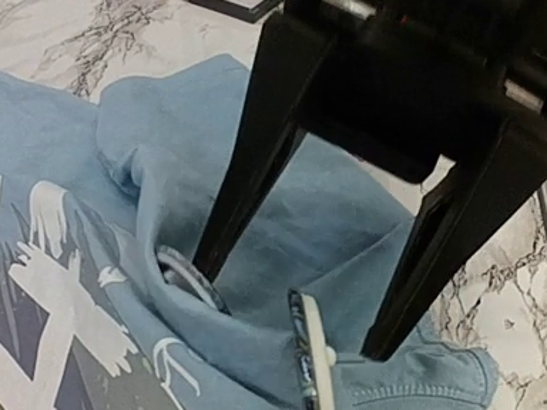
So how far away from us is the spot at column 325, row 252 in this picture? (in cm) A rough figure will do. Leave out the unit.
24

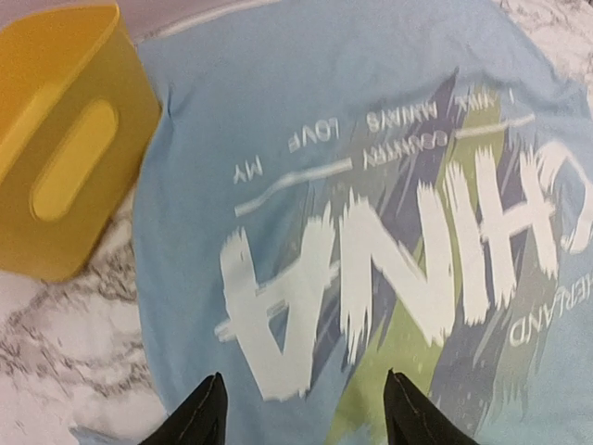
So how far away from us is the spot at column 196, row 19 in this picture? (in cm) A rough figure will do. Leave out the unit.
32

